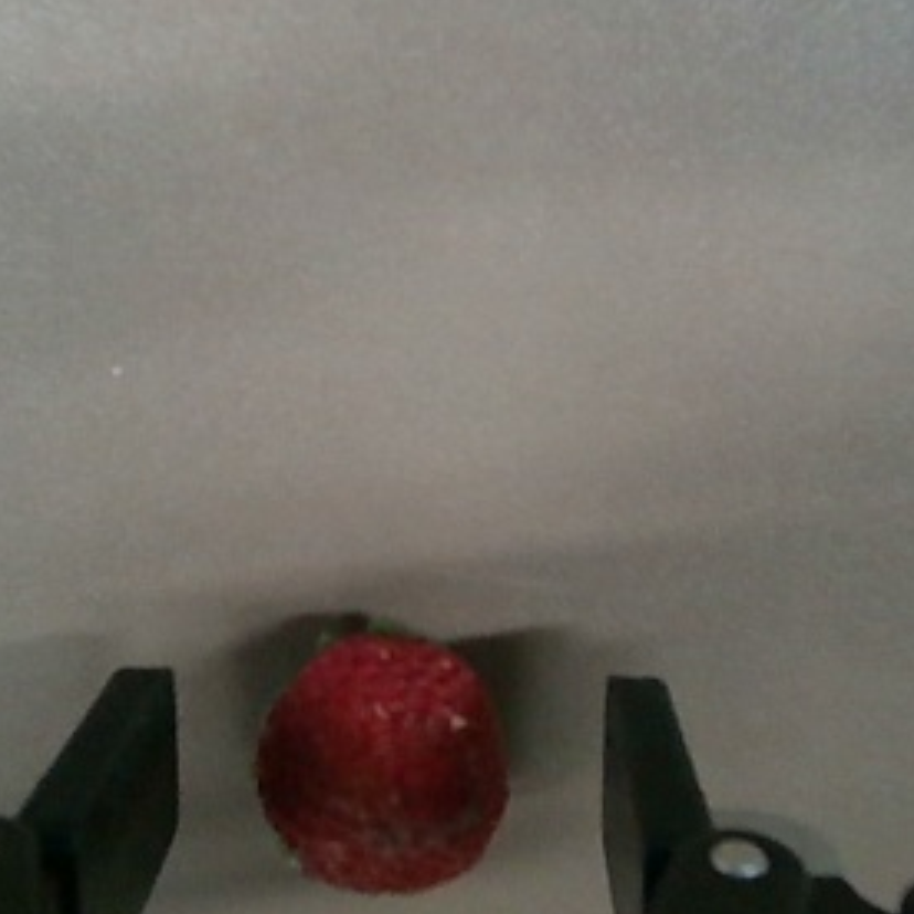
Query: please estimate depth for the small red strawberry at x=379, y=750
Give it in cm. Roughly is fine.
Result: 15 cm
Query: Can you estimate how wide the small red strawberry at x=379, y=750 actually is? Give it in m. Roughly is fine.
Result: 0.03 m
